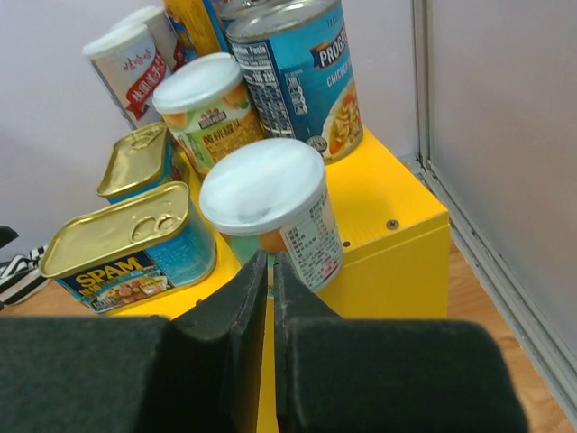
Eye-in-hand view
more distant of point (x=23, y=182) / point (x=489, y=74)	Point (x=23, y=182).
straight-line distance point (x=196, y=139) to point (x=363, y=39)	522 mm.
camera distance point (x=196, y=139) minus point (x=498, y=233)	-317 mm.
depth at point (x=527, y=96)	424 mm.
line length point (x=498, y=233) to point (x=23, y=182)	992 mm.
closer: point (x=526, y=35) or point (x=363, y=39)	Point (x=526, y=35).
